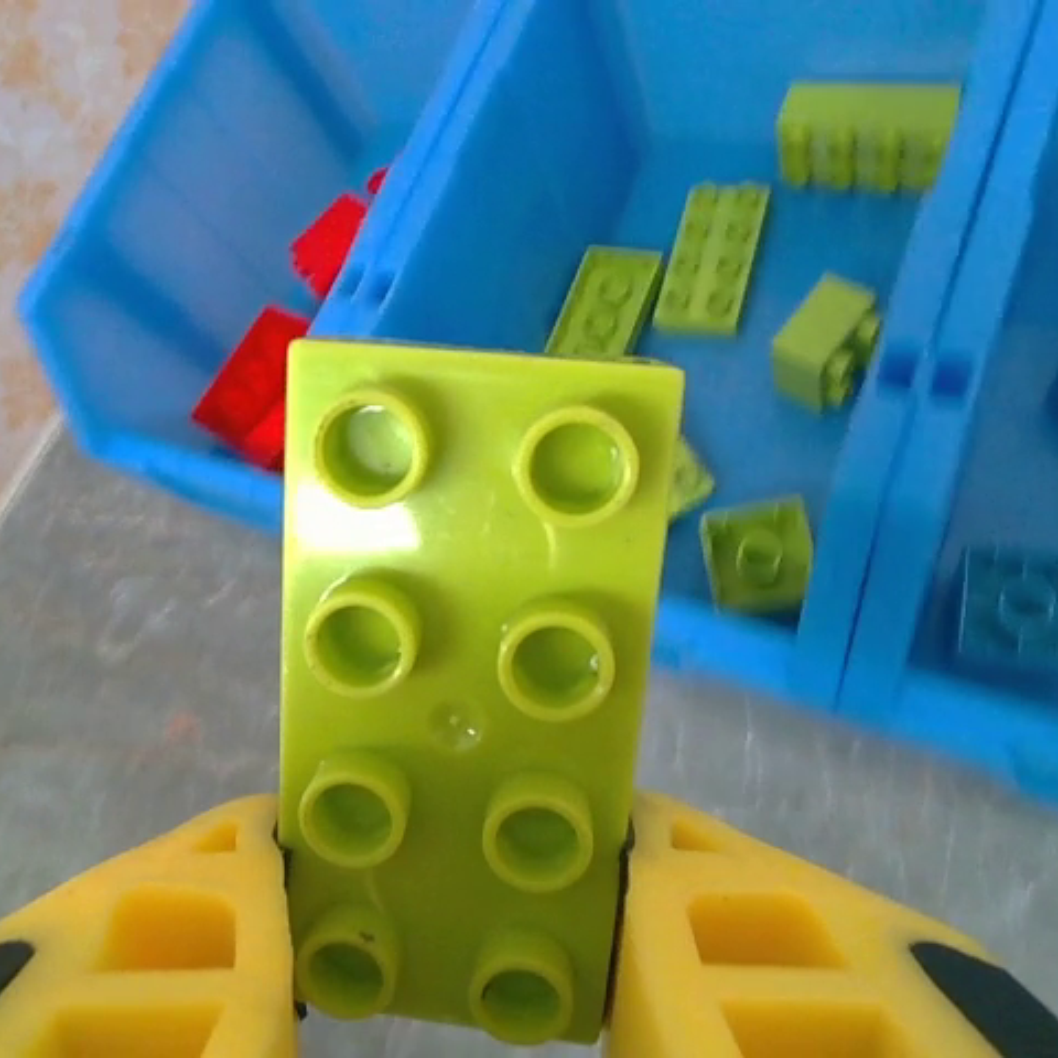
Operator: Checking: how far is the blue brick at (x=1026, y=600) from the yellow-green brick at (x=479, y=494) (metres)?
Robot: about 0.230 metres
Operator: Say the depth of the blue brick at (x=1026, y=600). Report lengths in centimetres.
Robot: about 24.0 centimetres
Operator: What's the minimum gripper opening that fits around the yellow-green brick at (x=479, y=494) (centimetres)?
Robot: about 3.2 centimetres
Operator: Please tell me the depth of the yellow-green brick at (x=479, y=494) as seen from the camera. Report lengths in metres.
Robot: about 0.073 metres
